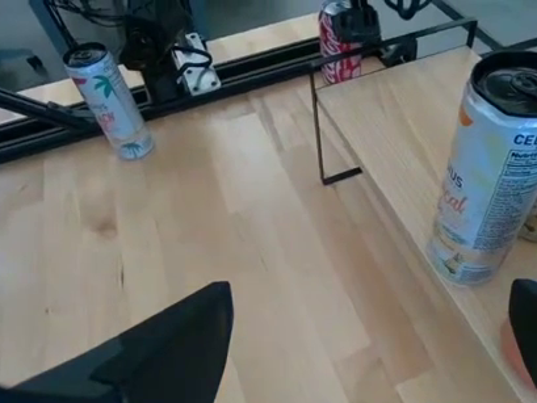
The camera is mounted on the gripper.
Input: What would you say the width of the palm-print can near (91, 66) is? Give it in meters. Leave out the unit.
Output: 0.055
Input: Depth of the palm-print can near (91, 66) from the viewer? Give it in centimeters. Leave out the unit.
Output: 51.0
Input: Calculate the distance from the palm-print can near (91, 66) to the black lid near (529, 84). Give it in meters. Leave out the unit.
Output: 0.506
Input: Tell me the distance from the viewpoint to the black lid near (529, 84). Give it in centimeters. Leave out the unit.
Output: 21.1
